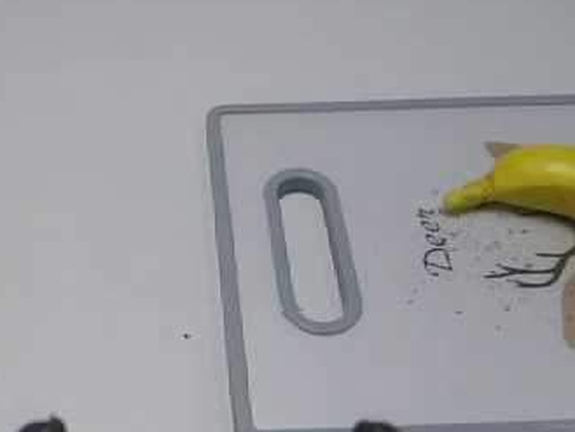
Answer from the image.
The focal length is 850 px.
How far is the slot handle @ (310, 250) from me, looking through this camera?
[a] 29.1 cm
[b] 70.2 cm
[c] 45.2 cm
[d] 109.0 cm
c
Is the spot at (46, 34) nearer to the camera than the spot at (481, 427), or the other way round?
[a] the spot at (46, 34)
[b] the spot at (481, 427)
b
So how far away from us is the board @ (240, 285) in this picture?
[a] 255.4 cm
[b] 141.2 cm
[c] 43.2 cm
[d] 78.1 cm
c
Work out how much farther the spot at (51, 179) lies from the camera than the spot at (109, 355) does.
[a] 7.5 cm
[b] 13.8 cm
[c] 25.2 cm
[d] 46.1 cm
a
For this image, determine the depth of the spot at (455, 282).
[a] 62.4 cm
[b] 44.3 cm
b
